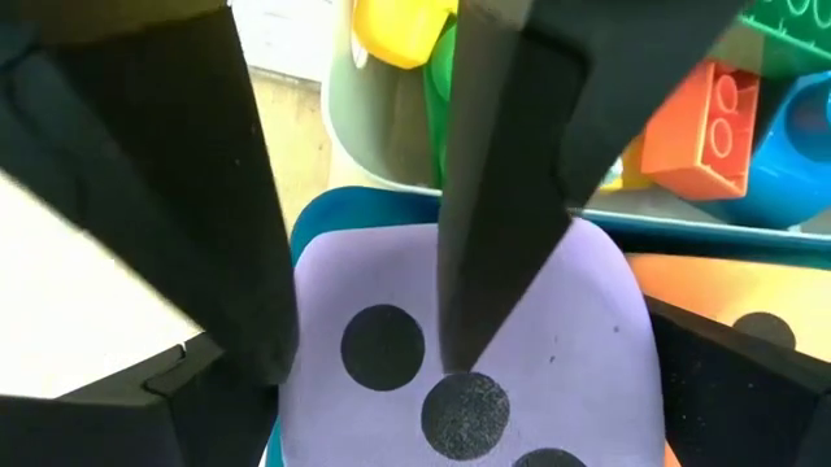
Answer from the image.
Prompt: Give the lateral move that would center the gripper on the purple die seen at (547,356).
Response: Should be 1.3 cm to the right.

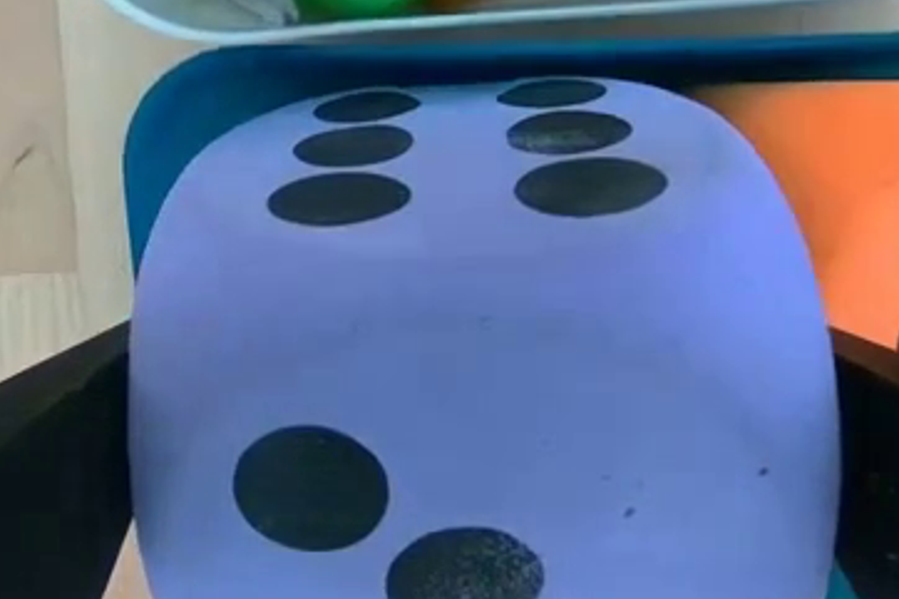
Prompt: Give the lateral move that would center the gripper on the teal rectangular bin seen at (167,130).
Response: Should be 4.6 cm to the left.

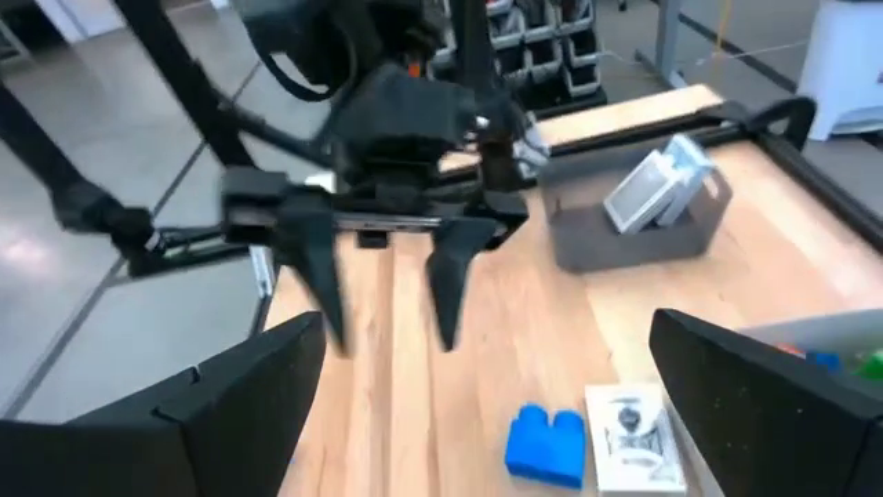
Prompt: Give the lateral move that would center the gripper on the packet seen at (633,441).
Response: Should be 15.0 cm to the right.

